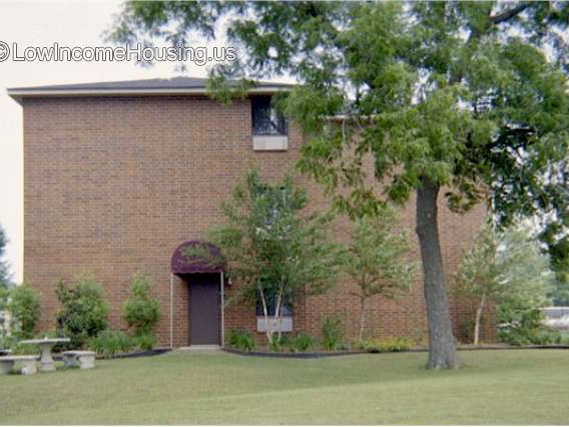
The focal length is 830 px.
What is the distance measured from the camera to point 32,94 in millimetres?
24846

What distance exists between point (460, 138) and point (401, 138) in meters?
2.01

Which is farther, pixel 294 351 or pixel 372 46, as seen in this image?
pixel 294 351

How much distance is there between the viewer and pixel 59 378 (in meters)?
17.2

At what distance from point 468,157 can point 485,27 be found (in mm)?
2696

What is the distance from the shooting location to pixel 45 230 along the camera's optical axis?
82.0 feet

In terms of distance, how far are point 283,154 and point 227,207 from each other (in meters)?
3.24

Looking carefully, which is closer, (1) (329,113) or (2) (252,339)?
(1) (329,113)

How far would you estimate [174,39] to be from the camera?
55.9 feet

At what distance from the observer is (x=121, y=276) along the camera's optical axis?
982 inches

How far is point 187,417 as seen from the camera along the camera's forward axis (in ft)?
34.5

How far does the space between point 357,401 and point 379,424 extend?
213 cm

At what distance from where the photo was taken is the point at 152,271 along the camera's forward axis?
24.9 metres

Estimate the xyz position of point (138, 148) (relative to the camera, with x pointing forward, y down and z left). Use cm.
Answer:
(2516, -195, 440)

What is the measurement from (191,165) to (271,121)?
9.18ft

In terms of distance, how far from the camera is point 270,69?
17.4 meters

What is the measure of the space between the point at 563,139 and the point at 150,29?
8253mm

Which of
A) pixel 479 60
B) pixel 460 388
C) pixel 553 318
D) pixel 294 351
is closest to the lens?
pixel 460 388

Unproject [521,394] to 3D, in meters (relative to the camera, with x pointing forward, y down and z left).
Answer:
(11.69, 2.55, -3.35)

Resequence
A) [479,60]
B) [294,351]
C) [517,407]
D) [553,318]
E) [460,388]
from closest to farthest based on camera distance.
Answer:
[517,407] → [460,388] → [479,60] → [294,351] → [553,318]

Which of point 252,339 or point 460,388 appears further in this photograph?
point 252,339

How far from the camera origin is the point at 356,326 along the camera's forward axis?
25.1 m

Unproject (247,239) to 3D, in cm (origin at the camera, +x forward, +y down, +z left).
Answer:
(2342, 72, 103)
